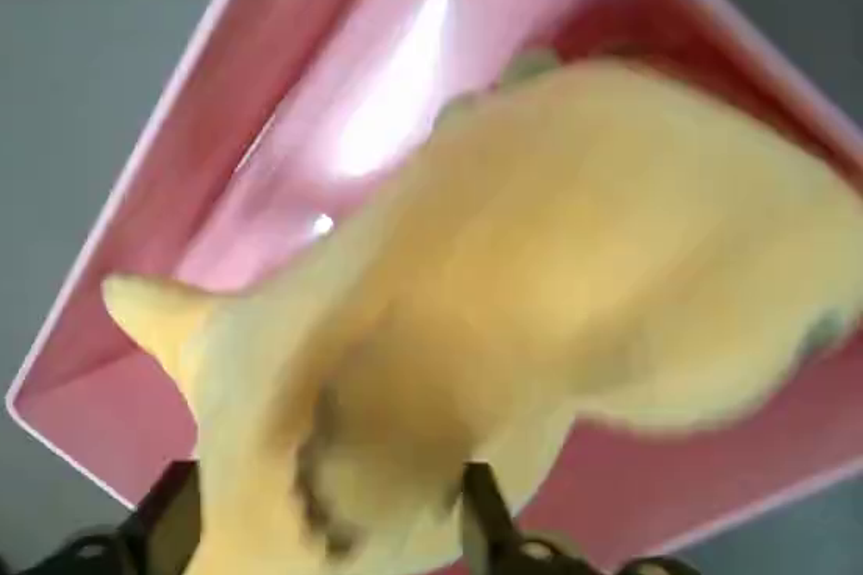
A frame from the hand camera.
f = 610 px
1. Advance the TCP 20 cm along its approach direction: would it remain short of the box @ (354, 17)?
nope
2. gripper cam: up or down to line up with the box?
up
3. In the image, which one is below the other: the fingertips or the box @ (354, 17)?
the fingertips
